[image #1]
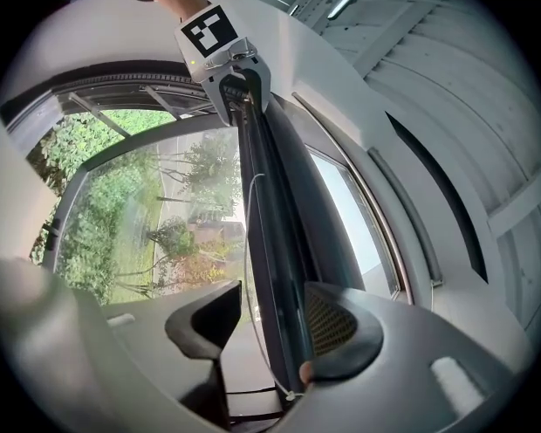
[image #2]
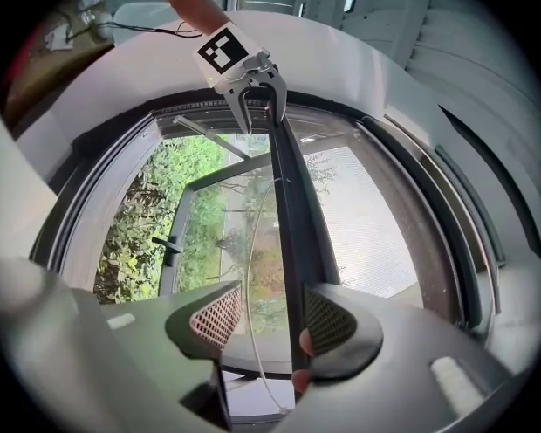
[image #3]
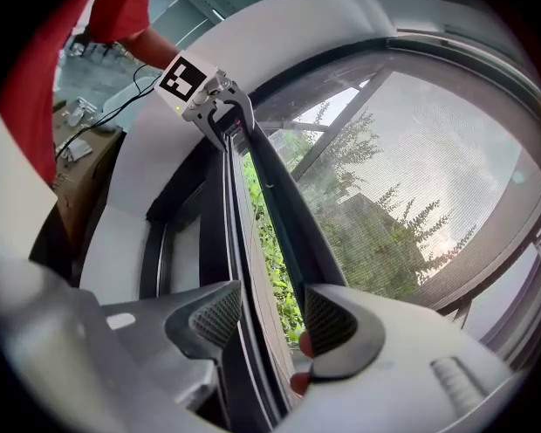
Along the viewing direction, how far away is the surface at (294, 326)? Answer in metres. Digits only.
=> 0.337
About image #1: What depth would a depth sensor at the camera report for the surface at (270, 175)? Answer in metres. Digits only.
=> 0.162
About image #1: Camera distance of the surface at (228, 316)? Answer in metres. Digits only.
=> 0.073
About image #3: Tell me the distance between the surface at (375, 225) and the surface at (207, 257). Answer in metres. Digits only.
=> 0.430
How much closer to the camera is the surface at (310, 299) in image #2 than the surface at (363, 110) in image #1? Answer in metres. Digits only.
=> 0.325
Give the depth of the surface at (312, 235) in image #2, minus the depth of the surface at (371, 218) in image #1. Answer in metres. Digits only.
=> -0.484
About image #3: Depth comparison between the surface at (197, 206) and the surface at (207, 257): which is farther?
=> surface at (197, 206)
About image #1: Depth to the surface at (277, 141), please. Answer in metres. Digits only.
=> 0.200
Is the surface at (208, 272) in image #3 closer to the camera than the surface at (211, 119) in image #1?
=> Yes.
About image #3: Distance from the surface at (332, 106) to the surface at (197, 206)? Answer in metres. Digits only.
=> 0.763
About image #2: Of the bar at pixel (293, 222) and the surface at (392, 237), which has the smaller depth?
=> bar at pixel (293, 222)
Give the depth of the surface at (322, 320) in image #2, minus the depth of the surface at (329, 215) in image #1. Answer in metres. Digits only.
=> -0.068
